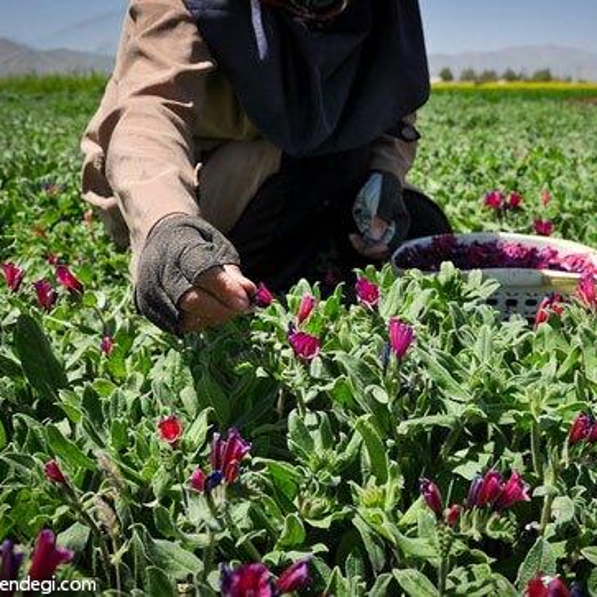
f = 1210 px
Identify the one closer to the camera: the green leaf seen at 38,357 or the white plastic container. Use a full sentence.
In this photo, of the green leaf seen at 38,357 and the white plastic container, the one closer to the camera is the green leaf.
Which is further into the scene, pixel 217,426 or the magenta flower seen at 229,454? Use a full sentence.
Of the pair pixel 217,426 and the magenta flower seen at 229,454, the one farther out is pixel 217,426.
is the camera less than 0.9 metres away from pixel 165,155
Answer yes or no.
No.
